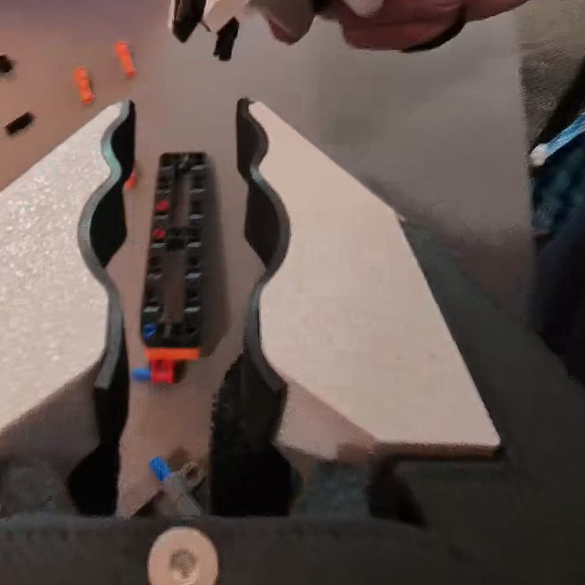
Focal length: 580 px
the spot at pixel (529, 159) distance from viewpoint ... 295 mm.
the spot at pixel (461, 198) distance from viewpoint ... 284 mm.
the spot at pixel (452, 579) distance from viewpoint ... 58 mm.
